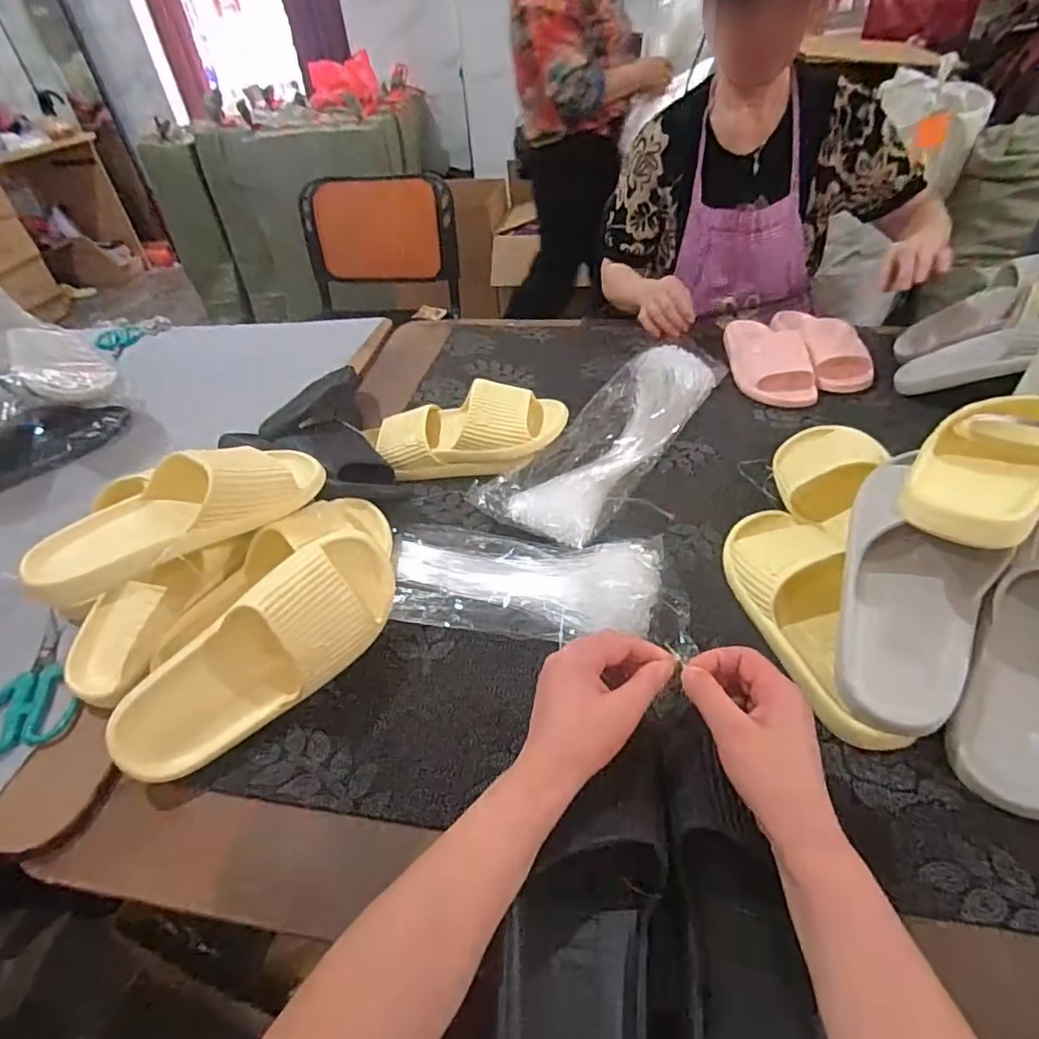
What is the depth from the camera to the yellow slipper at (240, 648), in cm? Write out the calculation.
Opposite edges: (123, 773), (386, 554)
Real size parallel to the image plane ≈ 28.6 cm
Size in the image = sqrt((386 - 123)^2 + (773 - 554)^2) = 342 px
Focal length ≈ 580 px
Depth = focal length * real size / size in the image = 580 * 28.6 / 342 = 48.5 cm
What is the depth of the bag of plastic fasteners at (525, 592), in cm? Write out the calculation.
Opposite edges: (395, 576), (661, 594)
Real size parallel to the image plane ≈ 26.6 cm
Size in the image = sqrt((661 - 395)^2 + (594 - 576)^2) = 267 px
Depth = focal length * real size / size in the image = 580 * 26.6 / 267 = 57.8 cm
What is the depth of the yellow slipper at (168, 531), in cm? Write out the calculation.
Opposite edges: (24, 588), (302, 454)
Real size parallel to the image plane ≈ 27.2 cm
Size in the image = sqrt((302 - 24)^2 + (588 - 454)^2) = 309 px
Depth = focal length * real size / size in the image = 580 * 27.2 / 309 = 51.1 cm
